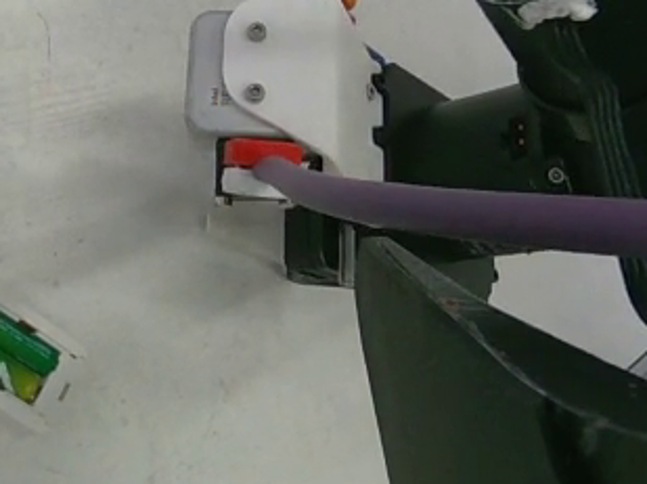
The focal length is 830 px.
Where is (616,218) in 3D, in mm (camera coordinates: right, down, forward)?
(41, -4, 126)

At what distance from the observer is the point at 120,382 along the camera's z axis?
327 mm

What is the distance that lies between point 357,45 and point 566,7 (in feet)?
0.246

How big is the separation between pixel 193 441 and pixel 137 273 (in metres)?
0.075

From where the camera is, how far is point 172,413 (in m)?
0.345

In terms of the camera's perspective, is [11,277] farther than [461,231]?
Yes

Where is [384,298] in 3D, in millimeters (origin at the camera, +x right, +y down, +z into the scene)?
(9, 9, 133)

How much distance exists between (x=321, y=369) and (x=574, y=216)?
11.54 inches

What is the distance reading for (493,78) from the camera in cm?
55.5

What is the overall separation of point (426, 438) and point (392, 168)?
18.1 centimetres

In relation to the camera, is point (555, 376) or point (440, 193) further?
point (440, 193)

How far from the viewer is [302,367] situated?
402 mm

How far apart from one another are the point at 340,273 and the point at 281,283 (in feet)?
0.394

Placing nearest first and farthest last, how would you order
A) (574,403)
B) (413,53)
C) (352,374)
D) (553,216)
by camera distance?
(574,403)
(553,216)
(352,374)
(413,53)

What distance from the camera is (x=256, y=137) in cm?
23.4

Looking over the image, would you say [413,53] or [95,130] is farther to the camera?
[413,53]

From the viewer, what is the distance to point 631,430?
0.072 meters

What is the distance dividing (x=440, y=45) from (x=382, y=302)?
1.336 feet

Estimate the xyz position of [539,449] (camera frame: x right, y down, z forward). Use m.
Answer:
(0.018, 0.018, 0.078)

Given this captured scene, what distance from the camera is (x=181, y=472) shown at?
1.135 ft

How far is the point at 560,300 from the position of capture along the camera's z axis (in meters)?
0.585

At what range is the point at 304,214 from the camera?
0.933ft

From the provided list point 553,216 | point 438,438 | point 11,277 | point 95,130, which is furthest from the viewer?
point 95,130
